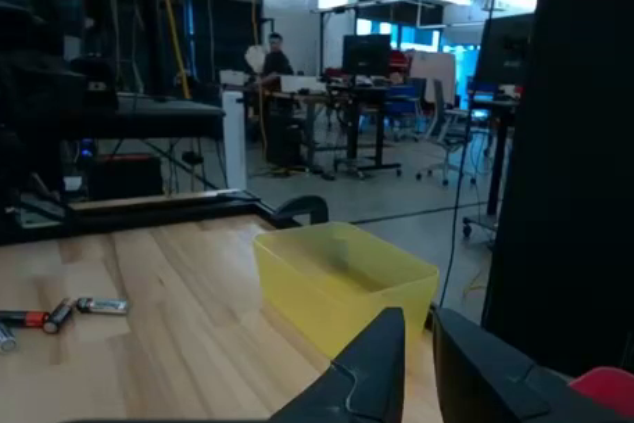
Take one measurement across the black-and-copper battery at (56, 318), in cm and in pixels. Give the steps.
Actual span: about 3.8 cm
Edges: (46, 332), (70, 301)
Span in pixels = sqrt((70 - 46)^2 + (332 - 301)^2) = 39 px
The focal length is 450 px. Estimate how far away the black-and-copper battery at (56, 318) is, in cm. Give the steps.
Distance from the camera = focal length * actual span / span in pixels = 450 * 3.8 / 39 = 43.8 cm
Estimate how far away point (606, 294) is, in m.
1.531
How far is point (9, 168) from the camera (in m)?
0.569
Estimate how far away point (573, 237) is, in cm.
155.0
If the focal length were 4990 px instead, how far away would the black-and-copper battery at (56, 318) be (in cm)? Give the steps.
Distance from the camera = focal length * actual span / span in pixels = 4990 * 3.8 / 39 = 486.2 cm
